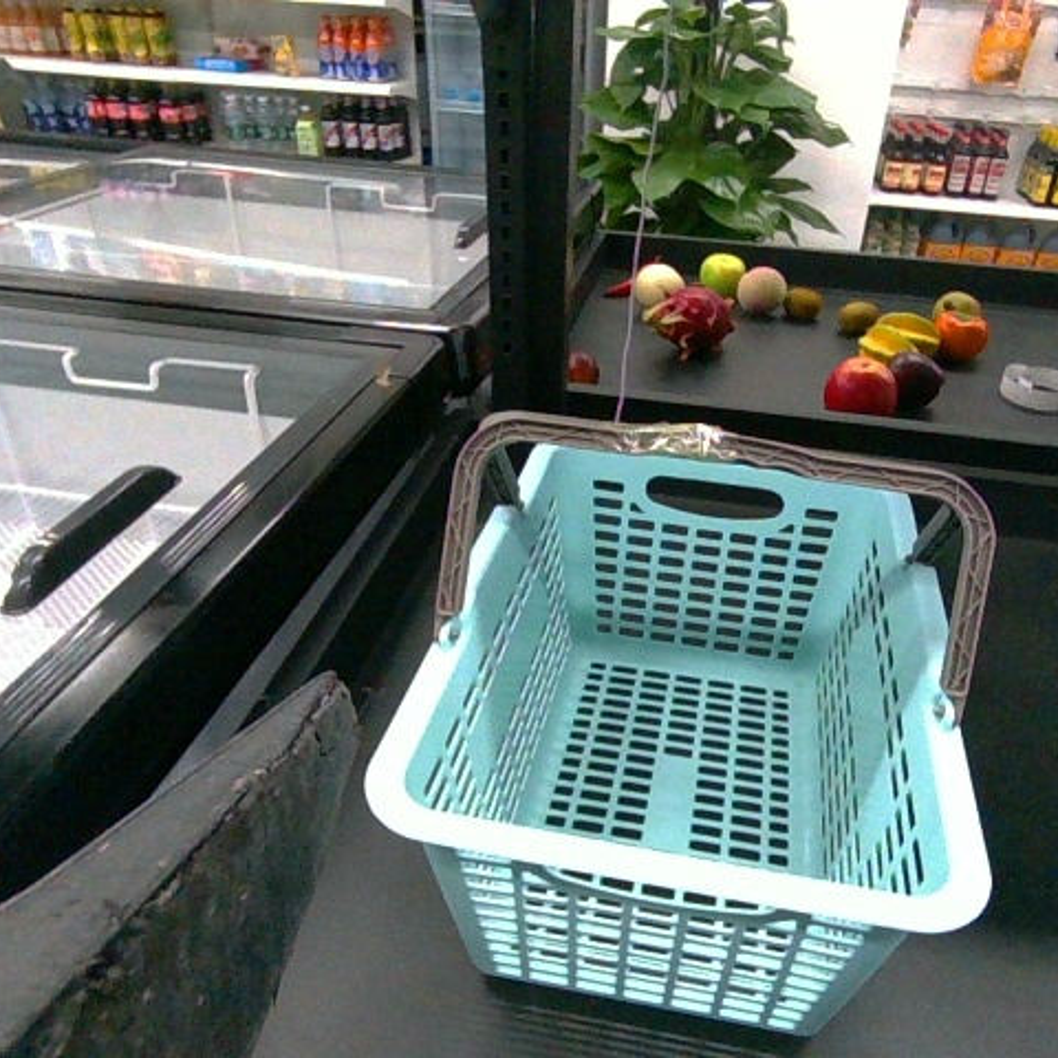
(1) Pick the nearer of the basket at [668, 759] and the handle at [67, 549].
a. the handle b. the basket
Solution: a
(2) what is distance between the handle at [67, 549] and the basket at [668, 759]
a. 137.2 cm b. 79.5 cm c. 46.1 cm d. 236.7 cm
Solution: c
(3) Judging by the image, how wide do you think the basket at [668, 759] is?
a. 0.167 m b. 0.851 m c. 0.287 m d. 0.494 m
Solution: c
